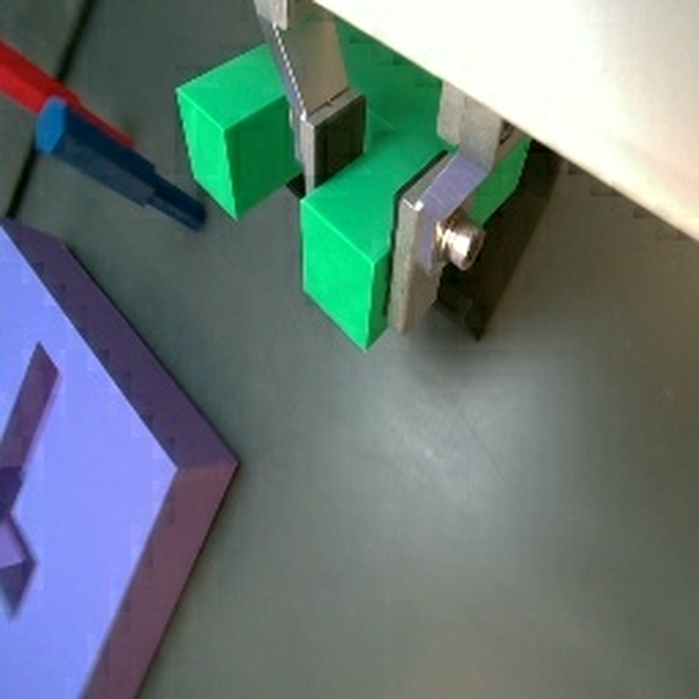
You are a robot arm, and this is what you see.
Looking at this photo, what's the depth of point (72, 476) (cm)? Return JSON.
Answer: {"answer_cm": 24.4}
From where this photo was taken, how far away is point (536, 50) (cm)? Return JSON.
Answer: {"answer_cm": 6.4}
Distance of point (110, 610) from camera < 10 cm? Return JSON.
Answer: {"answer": false}
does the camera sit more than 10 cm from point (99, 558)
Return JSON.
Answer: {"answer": true}
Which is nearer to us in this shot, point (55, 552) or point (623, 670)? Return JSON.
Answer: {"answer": "point (623, 670)"}
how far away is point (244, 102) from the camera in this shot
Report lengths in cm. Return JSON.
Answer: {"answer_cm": 16.8}
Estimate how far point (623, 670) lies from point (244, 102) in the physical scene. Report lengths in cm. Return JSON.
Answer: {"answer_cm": 23.2}
